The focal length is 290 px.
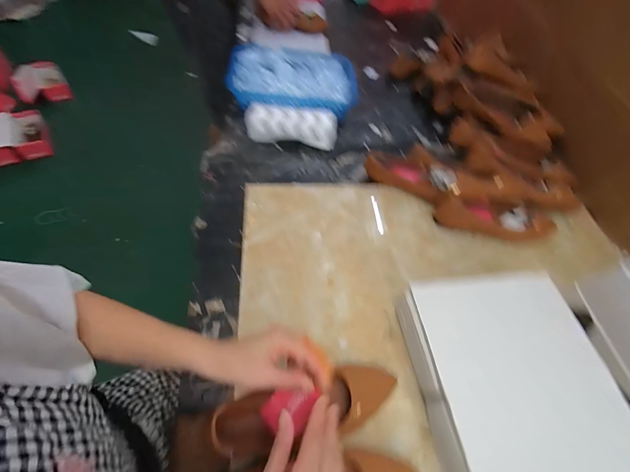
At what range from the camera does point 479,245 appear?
1.943 feet

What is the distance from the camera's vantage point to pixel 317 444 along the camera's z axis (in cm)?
29.0

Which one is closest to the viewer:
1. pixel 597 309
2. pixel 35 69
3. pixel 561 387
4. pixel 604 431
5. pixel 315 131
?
pixel 604 431

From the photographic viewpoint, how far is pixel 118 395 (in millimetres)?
435

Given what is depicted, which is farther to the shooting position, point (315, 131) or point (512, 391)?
point (315, 131)

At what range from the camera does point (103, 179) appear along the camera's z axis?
142.5cm

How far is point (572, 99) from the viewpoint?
2.712ft

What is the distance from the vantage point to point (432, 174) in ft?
2.08

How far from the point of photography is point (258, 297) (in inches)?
19.18

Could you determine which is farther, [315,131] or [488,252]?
[315,131]

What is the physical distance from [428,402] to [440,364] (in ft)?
0.35

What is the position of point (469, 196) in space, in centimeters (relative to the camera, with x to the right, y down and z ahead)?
(34.8, -9.0, 64.7)

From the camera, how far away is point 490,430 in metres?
0.43

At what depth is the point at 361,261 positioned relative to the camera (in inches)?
21.37

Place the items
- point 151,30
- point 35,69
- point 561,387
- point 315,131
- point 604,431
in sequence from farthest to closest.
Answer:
point 151,30
point 35,69
point 315,131
point 561,387
point 604,431

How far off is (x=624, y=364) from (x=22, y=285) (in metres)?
0.81

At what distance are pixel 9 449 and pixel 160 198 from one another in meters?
1.49

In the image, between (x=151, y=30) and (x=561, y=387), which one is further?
(x=151, y=30)

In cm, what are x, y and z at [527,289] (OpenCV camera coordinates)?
(35.3, 8.9, 47.5)

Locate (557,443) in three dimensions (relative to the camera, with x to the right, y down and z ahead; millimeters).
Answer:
(331, 285, 391)

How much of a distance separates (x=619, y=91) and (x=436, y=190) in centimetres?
64.4

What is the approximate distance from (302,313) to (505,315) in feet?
1.12

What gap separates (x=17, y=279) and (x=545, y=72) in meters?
1.20
